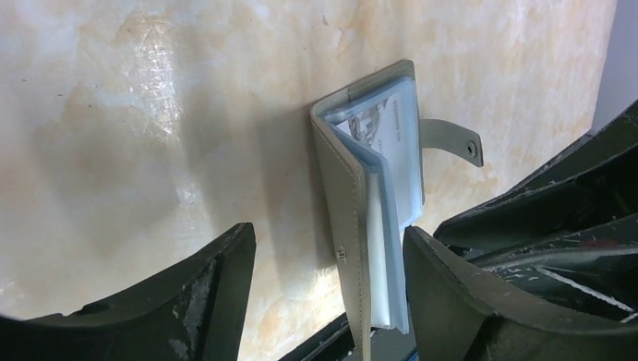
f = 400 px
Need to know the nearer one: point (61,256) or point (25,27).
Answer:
point (25,27)
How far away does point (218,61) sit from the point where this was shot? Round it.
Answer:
16 centimeters
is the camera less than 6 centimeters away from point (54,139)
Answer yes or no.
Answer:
no
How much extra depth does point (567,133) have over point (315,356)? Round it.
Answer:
27 centimeters
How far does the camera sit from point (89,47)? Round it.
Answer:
13 centimeters
